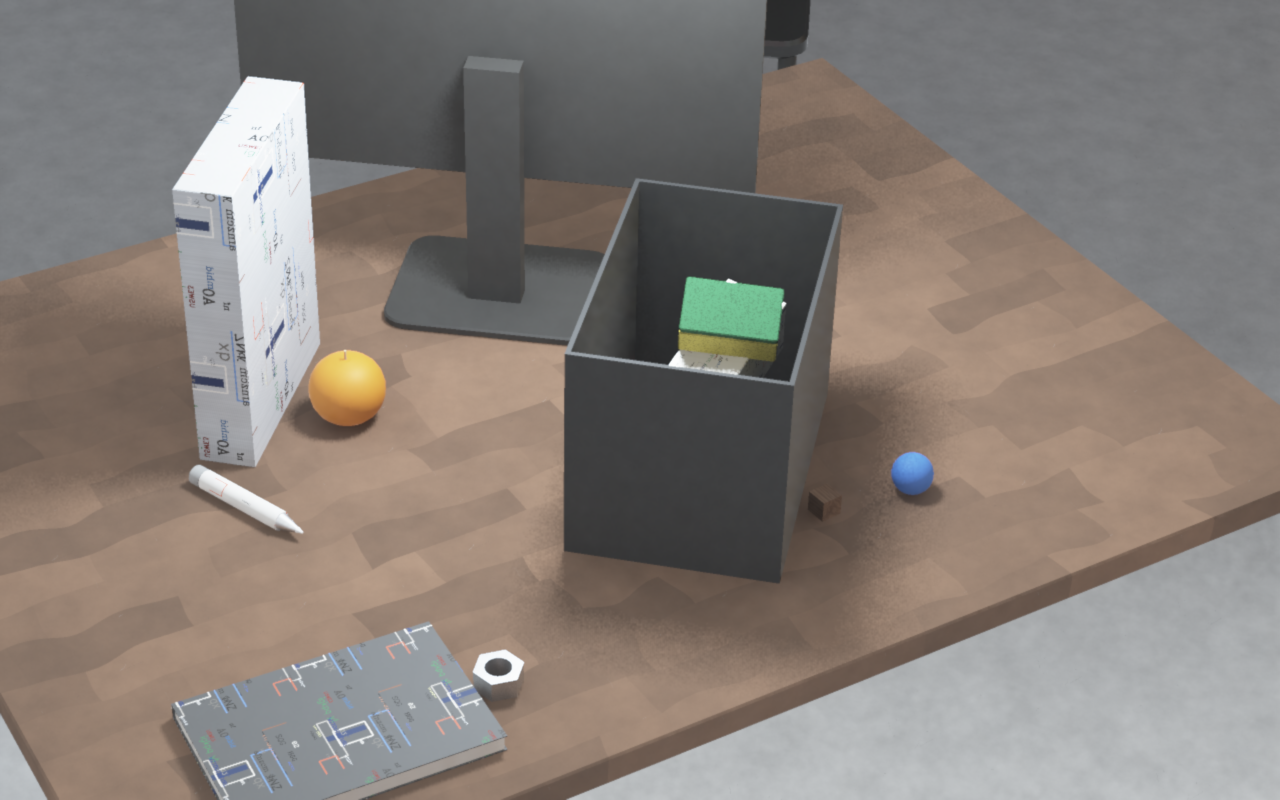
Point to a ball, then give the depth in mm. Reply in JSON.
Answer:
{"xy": [912, 473], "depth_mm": 2332}

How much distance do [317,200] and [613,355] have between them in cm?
53.7

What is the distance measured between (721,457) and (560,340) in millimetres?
405

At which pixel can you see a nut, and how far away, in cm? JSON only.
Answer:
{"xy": [498, 667], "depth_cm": 213.7}

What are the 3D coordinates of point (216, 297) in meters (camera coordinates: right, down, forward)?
(-0.383, -0.093, 2.259)

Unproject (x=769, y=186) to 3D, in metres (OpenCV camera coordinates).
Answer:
(0.145, -0.240, 2.804)

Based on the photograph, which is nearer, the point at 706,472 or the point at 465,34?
the point at 706,472

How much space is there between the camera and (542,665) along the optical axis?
2.154 m

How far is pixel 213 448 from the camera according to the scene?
7.757 feet

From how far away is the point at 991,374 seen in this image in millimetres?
2519

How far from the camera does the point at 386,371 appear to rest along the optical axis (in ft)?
8.201

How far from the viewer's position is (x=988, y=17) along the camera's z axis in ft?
15.969

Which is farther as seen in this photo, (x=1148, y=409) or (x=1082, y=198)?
(x=1082, y=198)

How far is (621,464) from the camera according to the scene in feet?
7.240

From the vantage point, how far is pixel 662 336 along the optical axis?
2.483 m

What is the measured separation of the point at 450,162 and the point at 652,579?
0.530 metres

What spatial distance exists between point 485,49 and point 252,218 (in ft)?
1.075

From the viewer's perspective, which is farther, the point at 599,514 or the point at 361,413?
the point at 361,413

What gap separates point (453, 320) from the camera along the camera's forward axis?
8.391ft
